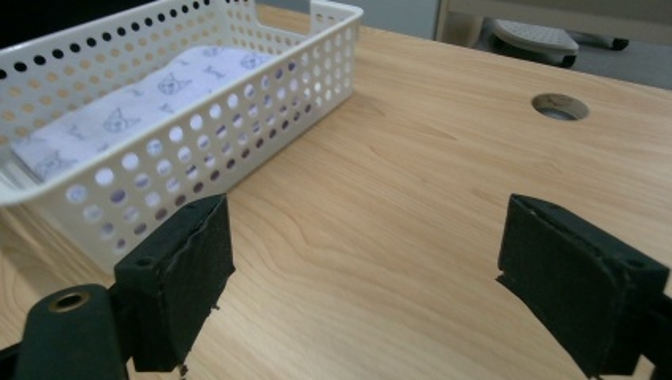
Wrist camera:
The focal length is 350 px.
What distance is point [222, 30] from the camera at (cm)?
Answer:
About 41.8 cm from the camera.
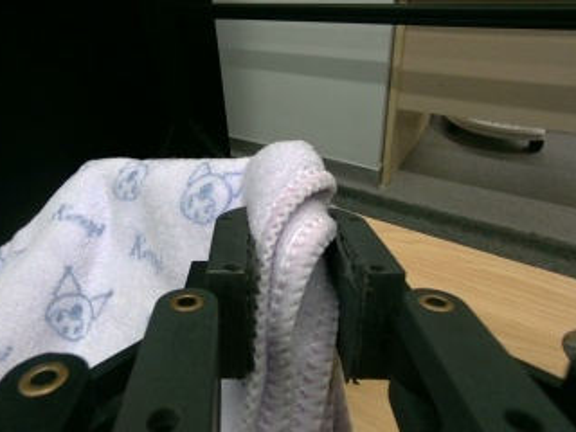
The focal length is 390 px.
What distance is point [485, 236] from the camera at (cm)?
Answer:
About 133.6 cm from the camera.
